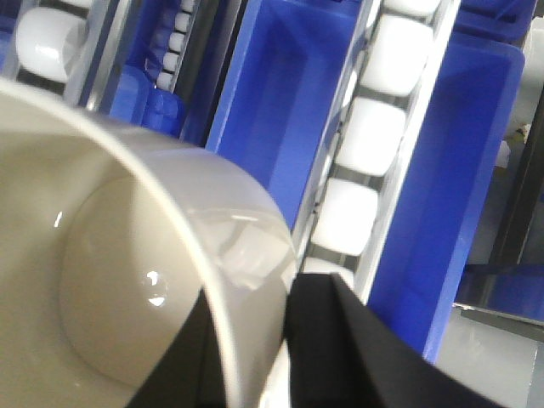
[request] With the spot at (31,92) as zero, what's the depth of the spot at (320,161)?
[reply] 4.1in more distance.
[request] For this image, is the spot at (169,87) less than 50in away from the camera?
[reply] yes
[request] The spot at (439,297) farther than the spot at (167,144) by?
[reply] Close to 16.8in.
[request] what's the real distance the spot at (456,79) to the spot at (439,297)
[reply] Around 13.0in.
[request] Estimate how far from the lens the spot at (15,115) is.
[reply] 4.6in, roughly.
